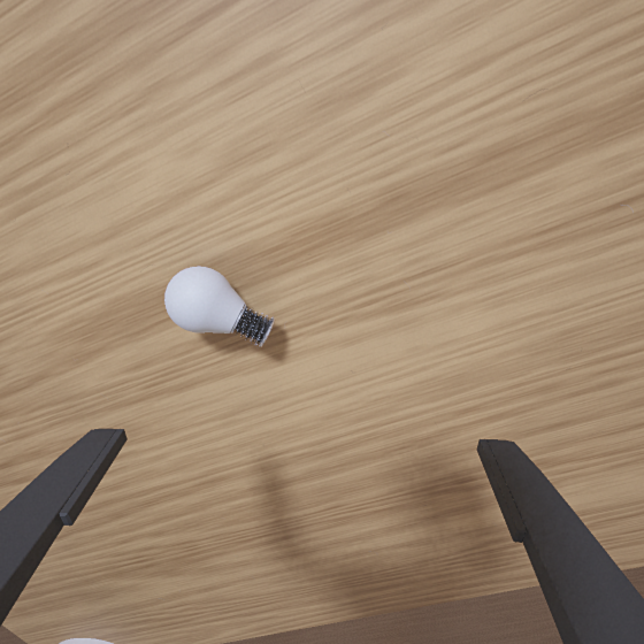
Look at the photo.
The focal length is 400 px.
Input: Where along the depth axis is the bulb at (212, 306), counting from the camera? I need it in cm. A rough figure will do.
Output: 18 cm.
Input: Where along the depth axis is the spot at pixel (125, 537), counting from the camera? I need it in cm. A rough figure will do.
Output: 31 cm.
Input: Where along the depth axis is the spot at pixel (237, 132), counting from the camera? I need it in cm. A rough figure will do.
Output: 18 cm.
Input: Where along the depth axis is the spot at pixel (572, 73), counting from the camera? I need it in cm. A rough figure will do.
Output: 16 cm.
Input: Where along the depth axis is the spot at pixel (116, 346), counting from the camera? I need it in cm. A rough figure will do.
Output: 23 cm.
Input: Where along the depth axis is the spot at pixel (40, 590), counting from the camera? I need it in cm. A rough figure will do.
Output: 35 cm.
Input: The spot at pixel (289, 74) is how far from the camera? I need it in cm. A rough figure will do.
Output: 16 cm.
Input: Please tell me the depth of the spot at pixel (174, 153) as seen from the camera. I need it in cm. A rough figure will do.
Output: 18 cm.
